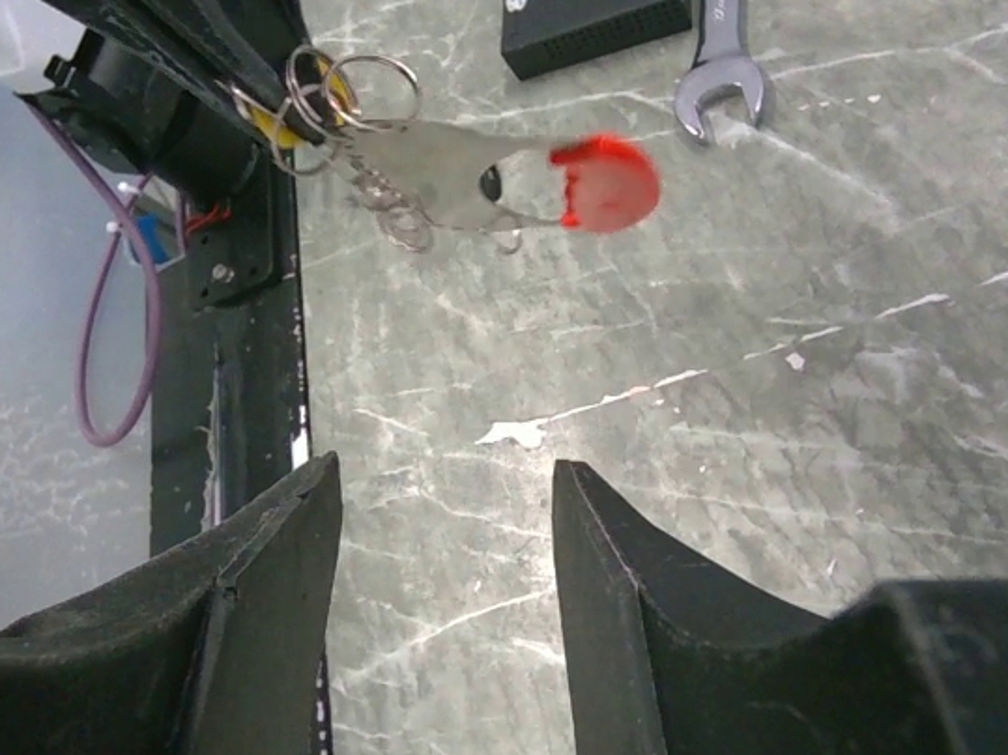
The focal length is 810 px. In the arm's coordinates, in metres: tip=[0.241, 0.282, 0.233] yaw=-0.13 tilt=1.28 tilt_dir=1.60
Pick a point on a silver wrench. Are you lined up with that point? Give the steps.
Silver wrench: at (724, 71)
Spot straight below the gripper: (710, 599)
Error right in the picture ≈ 0.035 m
Error up in the picture ≈ 0.248 m
Picture right, in the arm's axes = (cos(yaw), sin(yaw)) = (cos(-0.13), sin(-0.13)) = (0.992, -0.130)
Picture up, in the arm's axes = (-sin(yaw), cos(yaw)) = (0.130, 0.992)
Move = error right × picture right + error up × picture up = 0.035 × (0.992, -0.130) + 0.248 × (0.130, 0.992) = (0.067, 0.241) m
Target = tip + move = (0.241, 0.282) + (0.067, 0.241) = (0.308, 0.523) m
Distance to move = √(0.067² + 0.241²) = 0.250 m
Lined up (within 0.02 m)? 0.250 ≥ 0.02, so no
